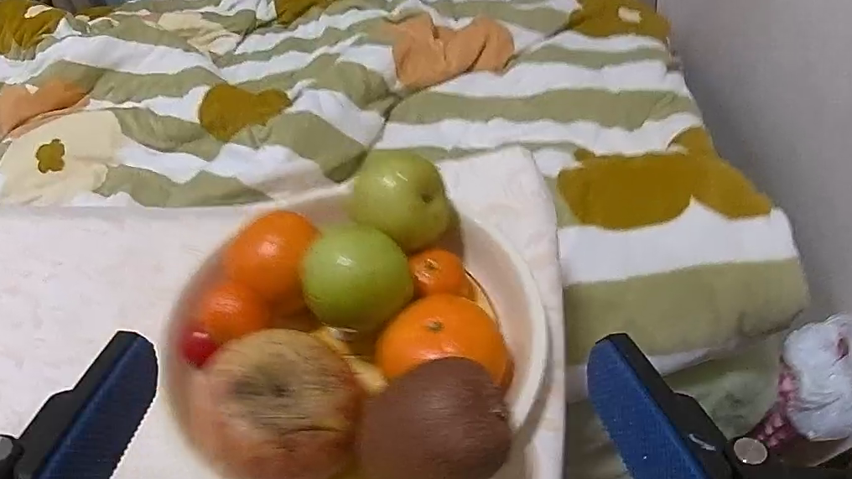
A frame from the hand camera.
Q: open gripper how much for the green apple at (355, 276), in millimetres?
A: 50 millimetres
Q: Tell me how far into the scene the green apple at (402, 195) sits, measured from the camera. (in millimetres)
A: 258 millimetres
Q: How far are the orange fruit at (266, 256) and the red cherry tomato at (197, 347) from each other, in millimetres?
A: 61 millimetres
